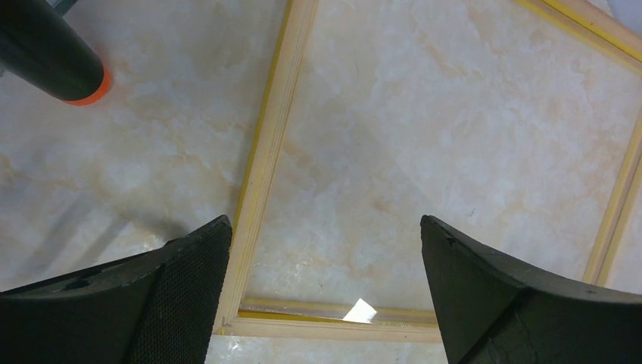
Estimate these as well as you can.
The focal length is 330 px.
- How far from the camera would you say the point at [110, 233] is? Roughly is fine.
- 8 in
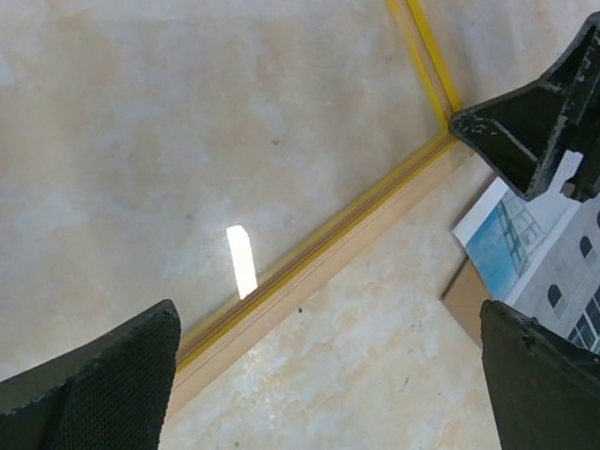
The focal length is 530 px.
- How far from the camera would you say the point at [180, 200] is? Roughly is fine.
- 11 in
